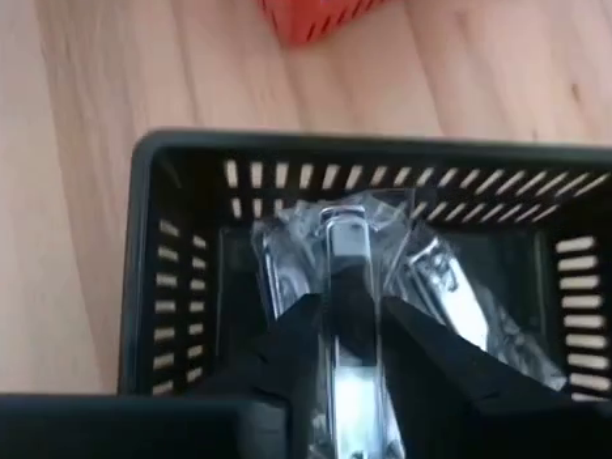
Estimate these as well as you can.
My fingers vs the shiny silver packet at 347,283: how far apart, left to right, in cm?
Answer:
left 0.3 centimeters
